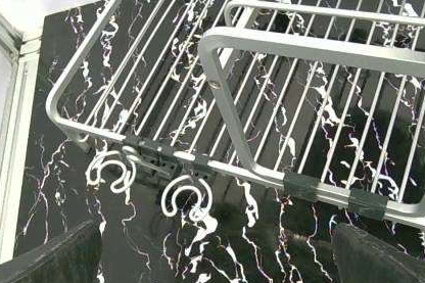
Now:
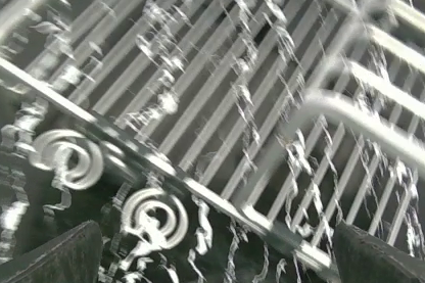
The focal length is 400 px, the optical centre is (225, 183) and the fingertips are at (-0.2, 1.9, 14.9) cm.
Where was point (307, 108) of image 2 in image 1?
[202, 45]
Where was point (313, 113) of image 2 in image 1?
[210, 48]
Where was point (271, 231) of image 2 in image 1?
[287, 182]
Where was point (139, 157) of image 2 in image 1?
[166, 156]
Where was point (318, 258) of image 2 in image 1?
[337, 193]
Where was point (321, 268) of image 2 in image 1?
[346, 201]
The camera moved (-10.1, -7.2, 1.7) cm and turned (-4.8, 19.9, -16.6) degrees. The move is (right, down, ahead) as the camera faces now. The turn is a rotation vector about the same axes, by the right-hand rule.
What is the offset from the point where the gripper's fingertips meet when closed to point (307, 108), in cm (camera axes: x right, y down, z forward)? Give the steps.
In image 1: (202, 45)
Lens distortion: small
Without the rotation = (202, 45) rotated by (4.8, -19.9, 16.6) degrees = (104, -27)
Parallax in x = 104 - 307 = -203 px
Pixels from centre = 104 - 225 = -121 px
Depth = (focal length · move right - pixels from centre · move ahead) / parallax = (400 · (-10.1) - (-121) · 1.7) / (-203) = (-4040 - (-205.7)) / (-203) = -3834.3 / (-203) = 18.9 cm
Right of the camera = (x - centre x) · depth / focal length = (307 - 225) · 18.9 / 400 = 3.9 cm
Down from the camera = (y - centre y) · depth / focal length = (108 - 183) · 18.9 / 400 = -3.5 cm
From the fingertips = (right, down, depth) - fingertips = (3.9, -3.5, 18.9) - (-0.2, 1.9, 14.9) = (4.1, -5.4, 4.0) cm
If I closed now, would that point be between the fingertips? no
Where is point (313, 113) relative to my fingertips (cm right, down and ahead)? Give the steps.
In image 1: (210, 48)
Lens distortion: small
Without the rotation = (210, 48) rotated by (4.8, -19.9, 16.6) degrees = (112, -20)
Parallax in x = 112 - 313 = -201 px
Pixels from centre = 112 - 225 = -113 px
Depth = (focal length · move right - pixels from centre · move ahead) / parallax = (400 · (-10.1) - (-113) · 1.7) / (-201) = (-4040 - (-192.1)) / (-201) = -3847.9 / (-201) = 19.1 cm
Right of the camera = (x - centre x) · depth / focal length = (313 - 225) · 19.1 / 400 = 4.2 cm
Down from the camera = (y - centre y) · depth / focal length = (113 - 183) · 19.1 / 400 = -3.3 cm
From the fingertips = (right, down, depth) - fingertips = (4.2, -3.3, 19.1) - (-0.2, 1.9, 14.9) = (4.4, -5.2, 4.2) cm
If I closed now, would that point be between the fingertips? no
